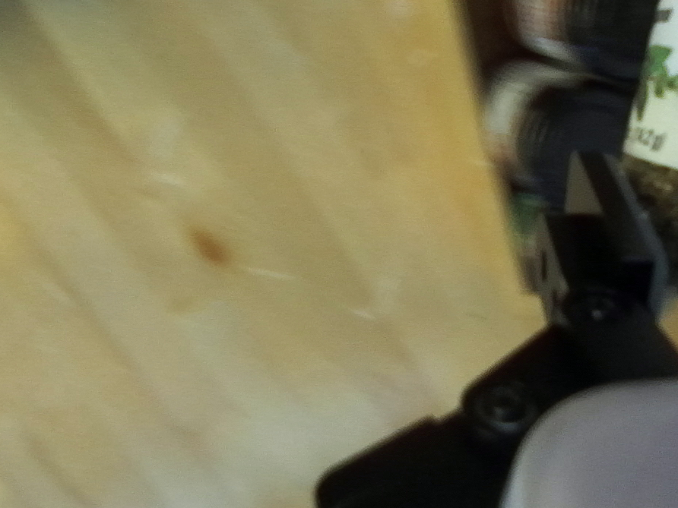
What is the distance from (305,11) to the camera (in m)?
0.347

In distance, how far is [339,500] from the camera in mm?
105

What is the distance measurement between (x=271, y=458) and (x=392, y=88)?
19.8 cm

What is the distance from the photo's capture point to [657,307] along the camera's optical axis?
0.126 metres

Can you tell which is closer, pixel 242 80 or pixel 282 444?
pixel 242 80

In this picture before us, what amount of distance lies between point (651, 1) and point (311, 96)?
0.167 meters

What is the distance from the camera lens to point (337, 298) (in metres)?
0.393

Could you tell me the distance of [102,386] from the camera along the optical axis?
0.402m

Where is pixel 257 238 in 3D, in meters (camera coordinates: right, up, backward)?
(-0.038, 0.008, -0.381)

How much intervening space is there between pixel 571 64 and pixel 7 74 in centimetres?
23.7

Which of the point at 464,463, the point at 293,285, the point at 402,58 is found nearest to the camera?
the point at 464,463

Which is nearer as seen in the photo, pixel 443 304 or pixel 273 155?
pixel 273 155

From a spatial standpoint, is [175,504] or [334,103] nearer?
[334,103]

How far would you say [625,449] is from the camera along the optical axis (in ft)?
0.276

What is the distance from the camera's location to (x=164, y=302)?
389 mm

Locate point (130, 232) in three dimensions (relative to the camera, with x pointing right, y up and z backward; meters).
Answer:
(-0.095, 0.010, -0.377)

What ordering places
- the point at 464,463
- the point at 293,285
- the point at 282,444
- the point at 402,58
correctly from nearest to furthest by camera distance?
the point at 464,463
the point at 402,58
the point at 293,285
the point at 282,444

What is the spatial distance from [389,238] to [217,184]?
8.4cm

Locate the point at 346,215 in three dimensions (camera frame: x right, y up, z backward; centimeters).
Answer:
(0.4, 1.9, -37.9)

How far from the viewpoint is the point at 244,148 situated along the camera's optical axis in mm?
367

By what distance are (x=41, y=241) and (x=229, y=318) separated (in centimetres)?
9.2

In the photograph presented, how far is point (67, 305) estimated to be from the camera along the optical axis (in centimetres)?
38.7

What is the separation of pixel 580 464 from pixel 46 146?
1.068 ft
